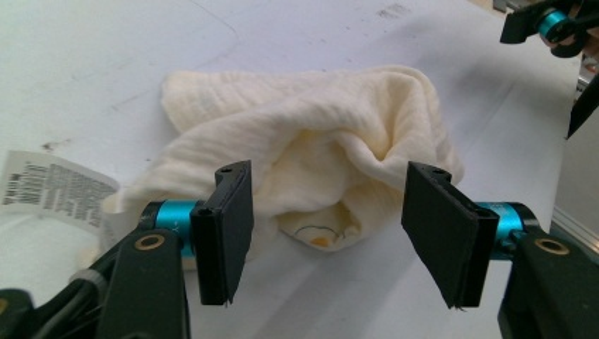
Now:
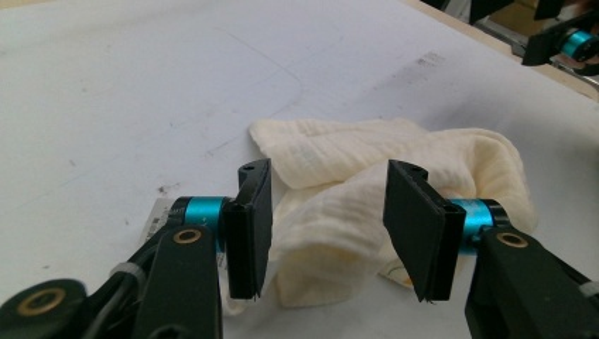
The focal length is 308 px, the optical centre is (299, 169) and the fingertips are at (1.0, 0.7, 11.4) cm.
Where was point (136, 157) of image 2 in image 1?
[23, 111]
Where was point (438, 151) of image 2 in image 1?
[333, 88]
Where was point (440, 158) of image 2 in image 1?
[333, 95]
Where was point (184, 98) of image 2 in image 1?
[94, 49]
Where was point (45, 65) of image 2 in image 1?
out of view
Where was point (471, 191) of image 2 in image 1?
[373, 135]
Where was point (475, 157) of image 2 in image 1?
[389, 98]
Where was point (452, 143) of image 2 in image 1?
[357, 80]
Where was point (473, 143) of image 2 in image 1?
[386, 81]
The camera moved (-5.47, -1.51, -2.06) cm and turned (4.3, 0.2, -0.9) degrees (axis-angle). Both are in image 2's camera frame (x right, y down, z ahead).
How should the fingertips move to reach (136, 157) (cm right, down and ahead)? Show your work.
In image 1: (23, 111)
Lens distortion: small
Without the rotation = (23, 111) rotated by (-4.3, -0.2, 0.9) degrees = (25, 130)
Disparity in x = 25 − 136 = -111 px
Pixels from centre = 25 − 299 = -274 px
Depth = (focal length × move right − pixels from centre × move ahead) / disparity = (308 × (-5.47) − (-274) × (-2.06)) / (-111) = (-1684.76 − 564.44) / (-111) = -2249.2 / (-111) = 20.3 cm
Right of the camera = (x − centre x) × depth / focal length = (136 − 299) × 20.3 / 308 = -10.7 cm
Down from the camera = (y − centre y) × depth / focal length = (157 − 169) × 20.3 / 308 = -0.8 cm
Offset = (right, down, depth) − fingertips = (-10.7, -0.8, 20.3) − (1.0, 0.7, 11.4) = (-11.7, -1.5, 8.9) cm
Between the fingers? no
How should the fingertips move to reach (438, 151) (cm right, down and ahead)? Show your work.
In image 1: (333, 88)
Lens distortion: small
Without the rotation = (333, 88) rotated by (-4.3, -0.2, 0.9) degrees = (332, 113)
Disparity in x = 332 − 438 = -106 px
Pixels from centre = 332 − 299 = 33 px
Depth = (focal length × move right − pixels from centre × move ahead) / disparity = (308 × (-5.47) − 33 × (-2.06)) / (-106) = (-1684.76 − (-67.98)) / (-106) = -1616.78 / (-106) = 15.3 cm
Right of the camera = (x − centre x) × depth / focal length = (438 − 299) × 15.3 / 308 = 6.9 cm
Down from the camera = (y − centre y) × depth / focal length = (151 − 169) × 15.3 / 308 = -0.9 cm
Offset = (right, down, depth) − fingertips = (6.9, -0.9, 15.3) − (1.0, 0.7, 11.4) = (5.9, -1.6, 3.9) cm
Between the fingers? no
